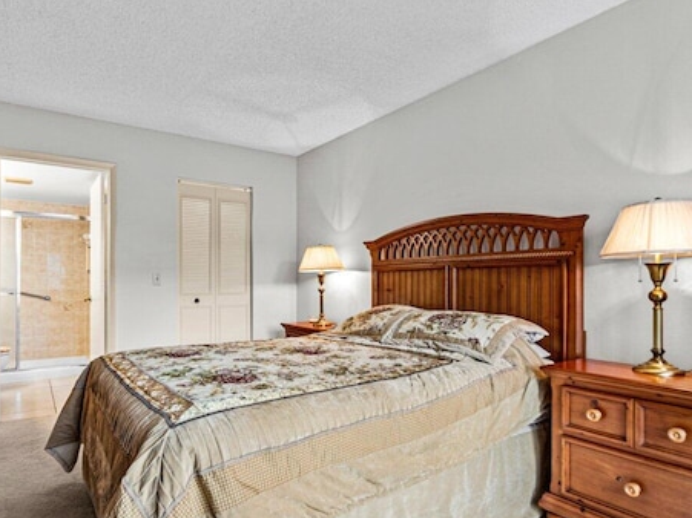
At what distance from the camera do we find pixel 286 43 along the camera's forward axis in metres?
2.84

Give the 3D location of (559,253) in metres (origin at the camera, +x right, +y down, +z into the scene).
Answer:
(1.17, -0.03, 2.72)

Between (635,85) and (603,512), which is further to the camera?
(635,85)

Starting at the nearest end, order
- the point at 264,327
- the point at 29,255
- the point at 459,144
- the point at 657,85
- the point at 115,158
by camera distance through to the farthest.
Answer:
the point at 657,85 → the point at 459,144 → the point at 115,158 → the point at 264,327 → the point at 29,255

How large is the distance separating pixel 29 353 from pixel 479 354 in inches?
268

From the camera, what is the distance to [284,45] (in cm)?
286

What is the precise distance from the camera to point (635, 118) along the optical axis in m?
2.52

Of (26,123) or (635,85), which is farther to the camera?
(26,123)

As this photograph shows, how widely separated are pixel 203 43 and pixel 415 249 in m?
2.04

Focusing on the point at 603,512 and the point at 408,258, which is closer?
the point at 603,512

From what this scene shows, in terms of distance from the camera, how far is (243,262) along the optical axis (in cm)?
501

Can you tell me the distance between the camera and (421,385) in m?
2.04

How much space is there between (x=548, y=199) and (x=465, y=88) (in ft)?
3.46

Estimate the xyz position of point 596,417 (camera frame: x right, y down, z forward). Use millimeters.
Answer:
(1067, 683, 2124)

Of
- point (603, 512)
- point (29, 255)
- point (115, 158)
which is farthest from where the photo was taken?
point (29, 255)

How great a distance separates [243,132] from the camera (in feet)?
14.7

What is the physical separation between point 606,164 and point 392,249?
5.48 ft

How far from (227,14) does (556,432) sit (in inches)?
105

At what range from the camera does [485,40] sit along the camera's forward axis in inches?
114

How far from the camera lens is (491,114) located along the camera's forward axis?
3.24m

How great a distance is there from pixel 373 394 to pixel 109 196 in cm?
331

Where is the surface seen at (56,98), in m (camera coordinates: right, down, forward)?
(-2.27, -1.25, 3.56)

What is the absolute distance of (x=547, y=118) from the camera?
293cm
